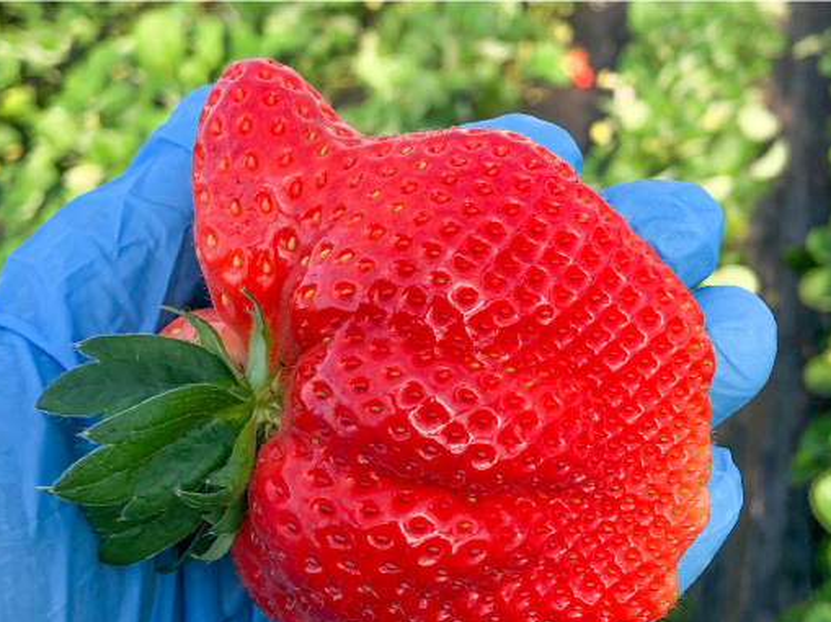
grip width for the green calyx: 4.0 centimetres
approx. length of the green leaf at pixel [111, 386]: 3.6 centimetres
measured distance the green leaf at pixel [111, 386] to the green calyx at pixel [165, 439]: 1.5 centimetres
the green calyx range from camera: 17.0 centimetres
distance from camera to the green leaf at pixel [111, 386]: 17.4 centimetres
